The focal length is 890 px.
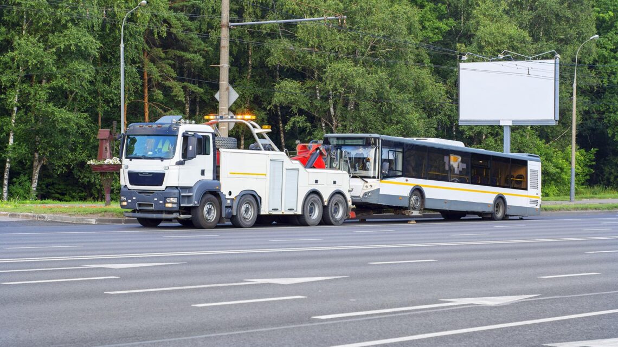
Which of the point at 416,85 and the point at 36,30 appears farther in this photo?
the point at 416,85

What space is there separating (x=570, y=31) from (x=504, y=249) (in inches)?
2265

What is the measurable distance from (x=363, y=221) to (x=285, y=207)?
665cm

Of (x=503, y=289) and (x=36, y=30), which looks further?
(x=36, y=30)

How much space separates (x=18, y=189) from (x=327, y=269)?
39.0 m

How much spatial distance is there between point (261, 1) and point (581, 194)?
2879cm

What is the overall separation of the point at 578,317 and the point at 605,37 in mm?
76241

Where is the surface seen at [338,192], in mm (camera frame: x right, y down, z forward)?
(937, 602, 28219)

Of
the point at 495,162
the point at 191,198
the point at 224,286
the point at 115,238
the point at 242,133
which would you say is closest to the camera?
the point at 224,286

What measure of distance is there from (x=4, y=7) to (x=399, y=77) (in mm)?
23778

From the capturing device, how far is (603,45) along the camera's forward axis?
79.4 meters

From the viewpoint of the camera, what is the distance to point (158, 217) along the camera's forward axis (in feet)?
77.7

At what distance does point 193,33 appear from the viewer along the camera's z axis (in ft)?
179

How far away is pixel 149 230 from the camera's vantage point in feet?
75.0

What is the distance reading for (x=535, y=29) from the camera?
7262 centimetres

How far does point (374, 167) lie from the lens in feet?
96.8

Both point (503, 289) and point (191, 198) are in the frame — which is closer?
point (503, 289)

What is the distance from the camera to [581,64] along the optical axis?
2982 inches

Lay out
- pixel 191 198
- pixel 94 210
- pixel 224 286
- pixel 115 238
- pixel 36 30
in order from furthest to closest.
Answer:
pixel 36 30 > pixel 94 210 > pixel 191 198 > pixel 115 238 > pixel 224 286

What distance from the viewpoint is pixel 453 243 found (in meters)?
19.6

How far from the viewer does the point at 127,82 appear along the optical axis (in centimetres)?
4894

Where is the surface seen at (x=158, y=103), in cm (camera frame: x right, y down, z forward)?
(-912, -424, 5397)

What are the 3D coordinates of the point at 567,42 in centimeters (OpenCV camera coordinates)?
(2115, -1074, 7288)
